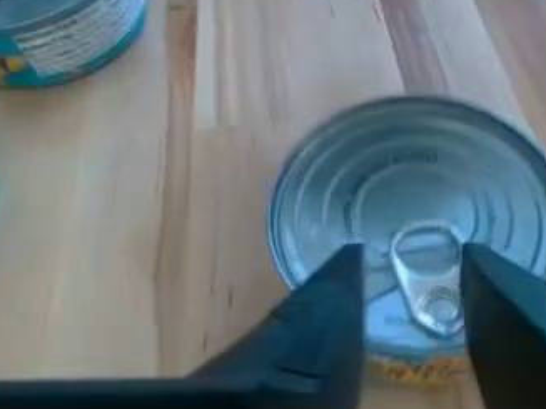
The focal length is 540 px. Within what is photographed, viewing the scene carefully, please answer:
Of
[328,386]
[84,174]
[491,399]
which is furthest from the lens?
[84,174]

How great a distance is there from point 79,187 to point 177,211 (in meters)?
0.041

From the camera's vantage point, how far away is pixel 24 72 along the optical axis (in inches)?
9.64

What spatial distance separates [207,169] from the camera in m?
0.214

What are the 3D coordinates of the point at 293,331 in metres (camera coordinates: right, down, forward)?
(0.003, 0.016, 0.071)

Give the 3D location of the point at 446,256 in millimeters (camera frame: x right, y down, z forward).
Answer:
(52, 16, 159)

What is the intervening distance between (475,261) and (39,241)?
16.5 cm

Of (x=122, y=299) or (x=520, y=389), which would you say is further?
(x=122, y=299)

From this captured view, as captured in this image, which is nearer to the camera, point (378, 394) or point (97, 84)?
point (378, 394)

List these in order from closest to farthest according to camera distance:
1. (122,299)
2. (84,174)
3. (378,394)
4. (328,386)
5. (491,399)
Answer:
(328,386) < (491,399) < (378,394) < (122,299) < (84,174)

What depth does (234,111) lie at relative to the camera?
0.229 meters

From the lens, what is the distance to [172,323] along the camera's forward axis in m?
0.182

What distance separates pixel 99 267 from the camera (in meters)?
0.199

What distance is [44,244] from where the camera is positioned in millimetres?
208

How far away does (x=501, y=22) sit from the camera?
0.234 meters

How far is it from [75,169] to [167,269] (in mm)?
62

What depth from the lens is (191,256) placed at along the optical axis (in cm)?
19.5

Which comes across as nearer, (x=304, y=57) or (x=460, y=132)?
(x=460, y=132)

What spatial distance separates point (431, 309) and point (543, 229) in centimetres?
4.2

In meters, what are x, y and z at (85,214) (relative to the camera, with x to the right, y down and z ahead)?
(-0.066, 0.003, 0.212)

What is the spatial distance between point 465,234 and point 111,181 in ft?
0.438

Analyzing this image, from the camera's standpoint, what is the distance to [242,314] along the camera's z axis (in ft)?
0.588

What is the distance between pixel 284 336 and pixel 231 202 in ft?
0.446
